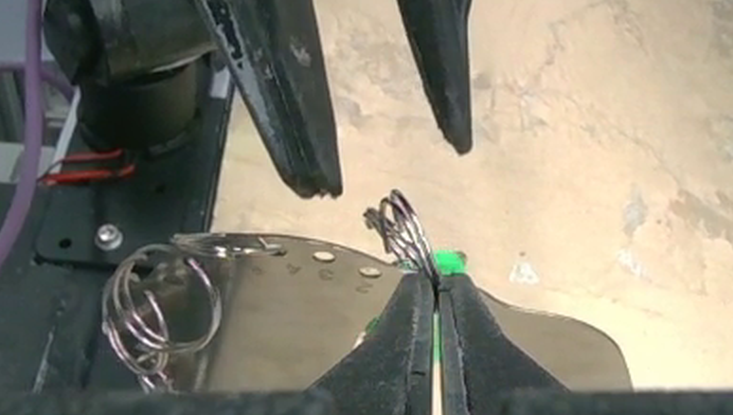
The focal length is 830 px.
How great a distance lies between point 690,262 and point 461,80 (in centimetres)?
40.8

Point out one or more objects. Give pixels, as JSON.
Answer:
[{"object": "small silvery ring", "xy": [394, 218]}, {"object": "green-headed key", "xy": [446, 264]}]

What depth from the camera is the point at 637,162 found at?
1.785 feet

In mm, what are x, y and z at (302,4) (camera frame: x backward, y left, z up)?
(-164, 13, 41)

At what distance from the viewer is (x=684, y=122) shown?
1.878 feet

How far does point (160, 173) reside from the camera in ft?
1.570

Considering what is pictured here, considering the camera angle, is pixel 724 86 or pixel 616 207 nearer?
pixel 616 207

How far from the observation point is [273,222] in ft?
1.578

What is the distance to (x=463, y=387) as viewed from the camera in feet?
0.304

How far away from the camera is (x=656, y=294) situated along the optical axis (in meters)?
0.482

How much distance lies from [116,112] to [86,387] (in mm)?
142

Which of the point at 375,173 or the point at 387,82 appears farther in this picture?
the point at 387,82

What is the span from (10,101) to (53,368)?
0.568ft

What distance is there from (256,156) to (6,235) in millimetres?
147

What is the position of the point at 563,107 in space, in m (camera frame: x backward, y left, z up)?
(-0.566, -0.139, 0.071)

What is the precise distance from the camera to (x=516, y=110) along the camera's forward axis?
55.8cm

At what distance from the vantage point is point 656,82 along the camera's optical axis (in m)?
0.595

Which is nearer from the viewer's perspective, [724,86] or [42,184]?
[42,184]
